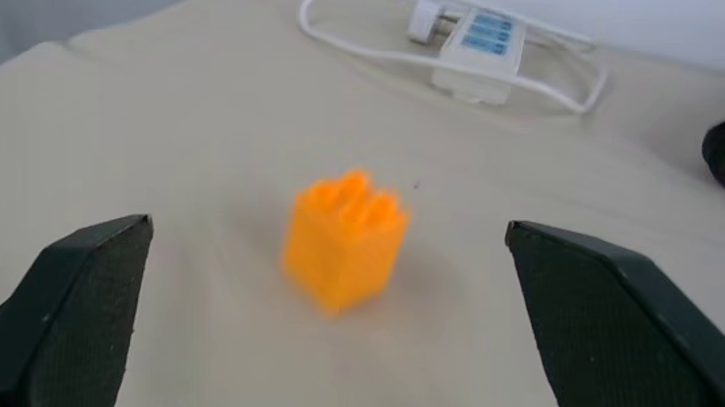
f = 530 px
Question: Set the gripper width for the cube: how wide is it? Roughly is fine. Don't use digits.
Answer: five centimetres

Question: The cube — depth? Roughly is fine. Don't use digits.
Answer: twenty centimetres

